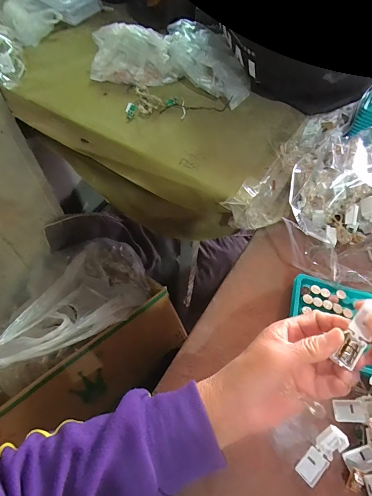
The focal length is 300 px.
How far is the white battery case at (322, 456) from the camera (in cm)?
28.4
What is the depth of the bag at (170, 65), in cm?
51.8
